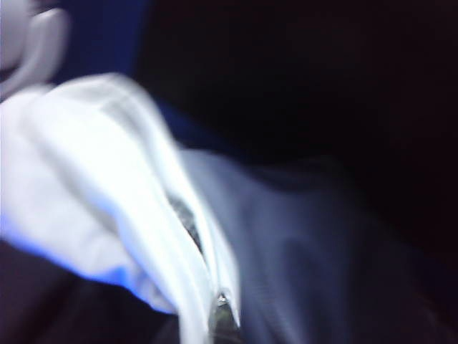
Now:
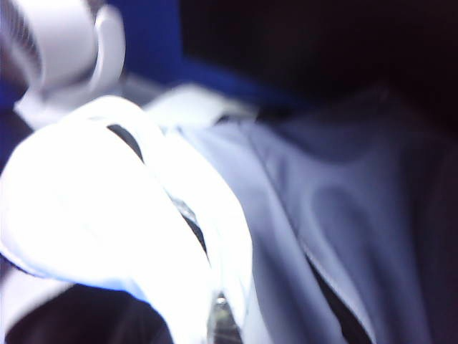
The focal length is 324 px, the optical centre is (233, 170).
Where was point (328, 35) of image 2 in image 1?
[275, 113]
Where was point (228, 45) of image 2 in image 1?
[176, 97]
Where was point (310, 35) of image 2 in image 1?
[259, 109]
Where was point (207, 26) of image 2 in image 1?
[159, 75]
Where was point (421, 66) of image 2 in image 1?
[347, 156]
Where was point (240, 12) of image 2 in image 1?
[196, 71]
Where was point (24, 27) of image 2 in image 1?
out of view
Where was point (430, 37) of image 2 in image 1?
[358, 135]
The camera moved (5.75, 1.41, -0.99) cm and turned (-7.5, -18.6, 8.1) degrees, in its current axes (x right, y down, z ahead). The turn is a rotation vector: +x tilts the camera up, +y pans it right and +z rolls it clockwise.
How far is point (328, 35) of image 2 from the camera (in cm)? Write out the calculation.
Same point in image 1: (275, 113)
Lens distortion: small
With the camera's turn undone = (275, 113) rotated by (7.5, 18.6, -8.1) degrees = (381, 45)
Parallax in x = 381 − 328 = 53 px
Pixels from centre = 381 − 233 = 148 px
Depth = (focal length × move right − pixels from centre × move ahead) ÷ parallax = (324 × 5.75 − 148 × (-0.99)) ÷ 53 = (1863 − (-146.52)) ÷ 53 = 2009.52 ÷ 53 = 37.9 cm
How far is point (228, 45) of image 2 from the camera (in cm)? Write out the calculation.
Same point in image 1: (176, 97)
Lens distortion: small
With the camera's turn undone = (176, 97) rotated by (7.5, 18.6, -8.1) degrees = (269, 53)
Parallax in x = 269 − 228 = 41 px
Pixels from centre = 269 − 233 = 36 px
Depth = (focal length × move right − pixels from centre × move ahead) ÷ parallax = (324 × 5.75 − 36 × (-0.99)) ÷ 41 = (1863 − (-35.64)) ÷ 41 = 1898.64 ÷ 41 = 46.3 cm
